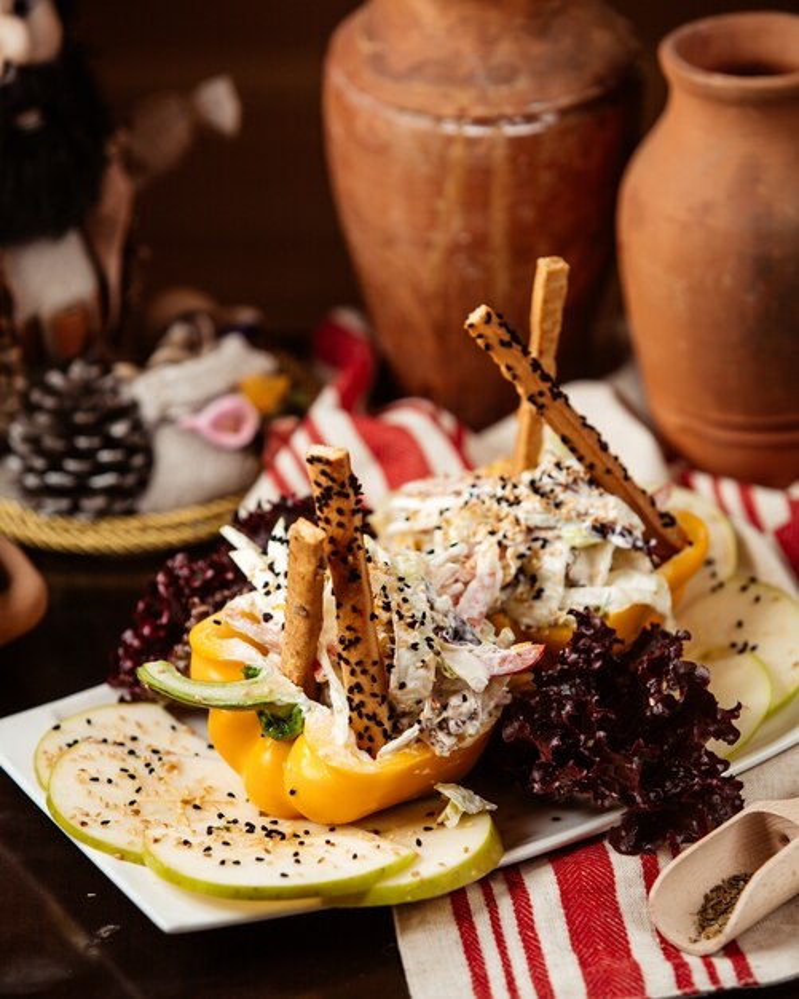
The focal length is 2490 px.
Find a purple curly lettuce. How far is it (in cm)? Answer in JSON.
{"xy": [625, 734], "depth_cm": 73.6}
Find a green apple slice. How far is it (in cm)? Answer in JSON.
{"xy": [275, 857], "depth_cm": 71.0}
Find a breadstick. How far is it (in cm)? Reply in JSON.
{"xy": [351, 592], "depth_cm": 70.2}
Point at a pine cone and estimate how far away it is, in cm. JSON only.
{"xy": [80, 442], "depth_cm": 91.3}
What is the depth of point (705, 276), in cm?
89.5
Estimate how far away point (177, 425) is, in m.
0.938
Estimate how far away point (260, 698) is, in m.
0.717
